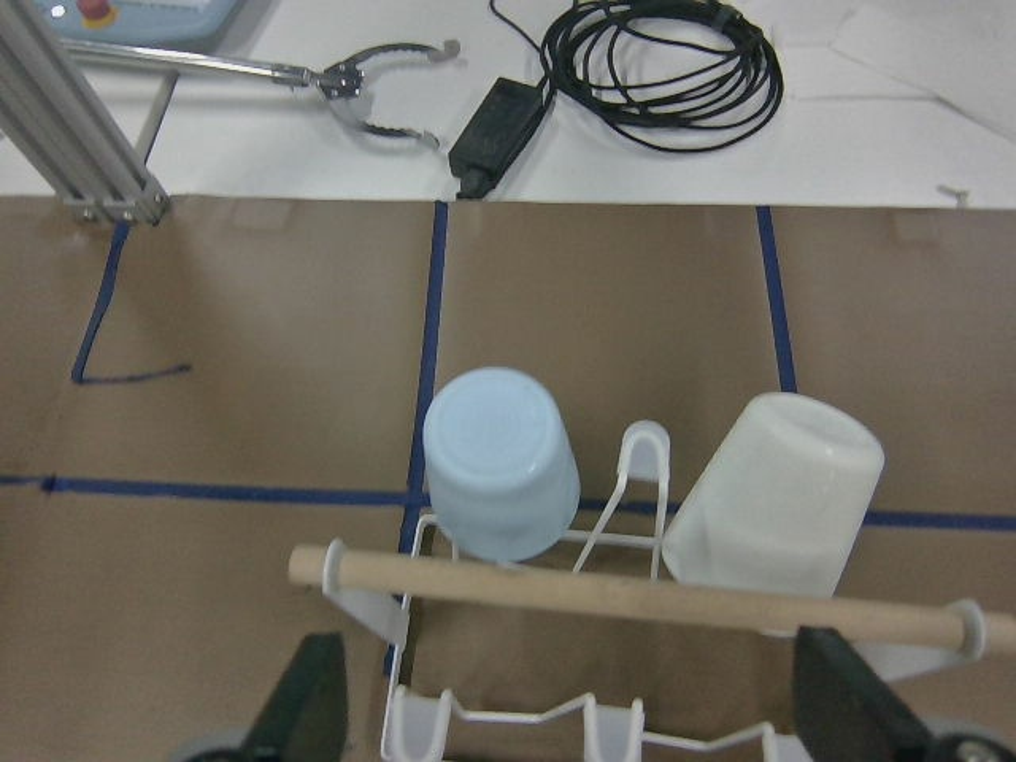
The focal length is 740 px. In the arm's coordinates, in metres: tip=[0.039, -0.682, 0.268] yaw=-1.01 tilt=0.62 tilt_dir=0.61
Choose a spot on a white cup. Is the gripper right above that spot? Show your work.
White cup: pixel (770, 516)
Spot straight below the gripper: (557, 732)
Gap right in the picture: about 0.090 m
Gap up in the picture: about 0.071 m
Picture right, in the arm's axes = (cos(yaw), sin(yaw)) = (cos(-1.01), sin(-1.01)) = (0.532, -0.847)
Picture up, in the arm's axes = (-sin(yaw), cos(yaw)) = (0.847, 0.532)
Move = gap right * picture right + gap up * picture up = 0.090 * (0.532, -0.847) + 0.071 * (0.847, 0.532) = (0.108, -0.038) m
New position = tip + move = (0.039, -0.682) + (0.108, -0.038) = (0.147, -0.720) m
Length of the move = sqrt(0.108^2 + (-0.038)^2) = 0.114 m
Lined up (within 0.02 m)? 0.114 >= 0.02, so no
